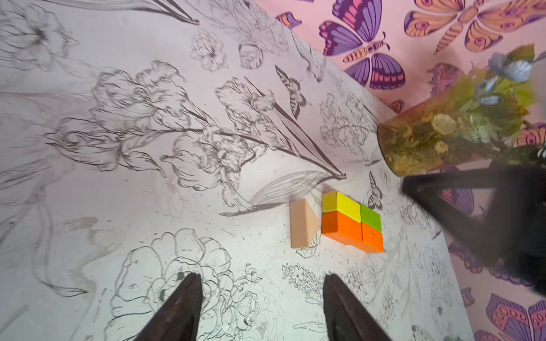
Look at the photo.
Operator: Depth reading at point (489, 197)? Tell me briefly.
Robot: That's 16.0 centimetres.
Operator: Checking: how far is point (282, 203) from my camera right now? Tell me briefly.
Robot: 30.5 centimetres from the camera.
Operator: Tell me the distance from the camera to point (207, 290). Tell me briefly.
Robot: That's 21.3 centimetres.
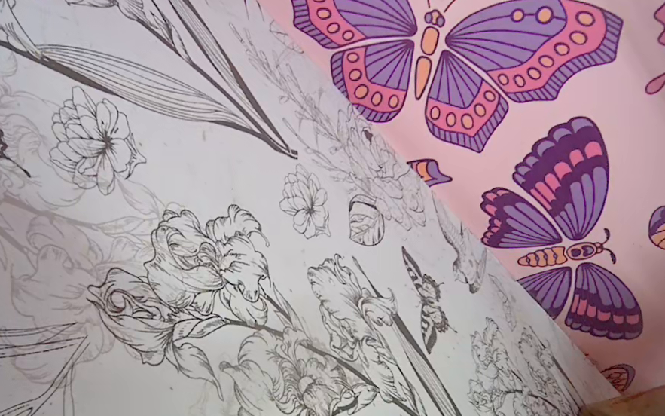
Operator: Depth reading at point (121, 14)? Tell me briefly.
Robot: That's 35.0 centimetres.
Operator: Checking: how far is point (265, 93) from my camera right now? Tell me briefly.
Robot: 43.7 centimetres from the camera.
Operator: Tell me the distance from the camera to point (296, 56). Tell me briefly.
Robot: That's 50.4 centimetres.
